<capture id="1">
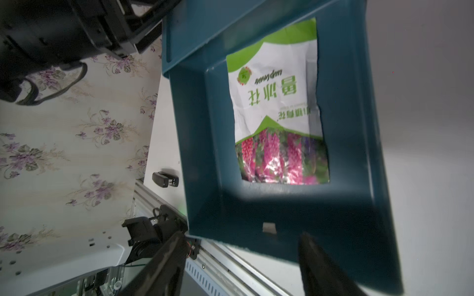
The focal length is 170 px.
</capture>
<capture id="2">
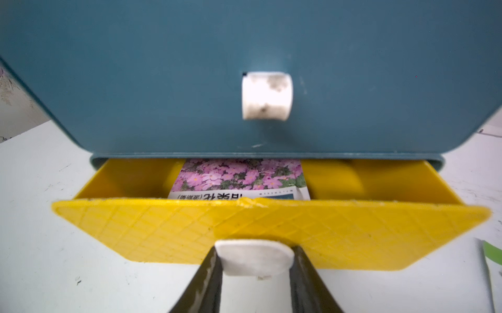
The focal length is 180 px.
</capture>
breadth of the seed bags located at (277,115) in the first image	9.5 cm.
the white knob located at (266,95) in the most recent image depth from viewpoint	5.1 cm.
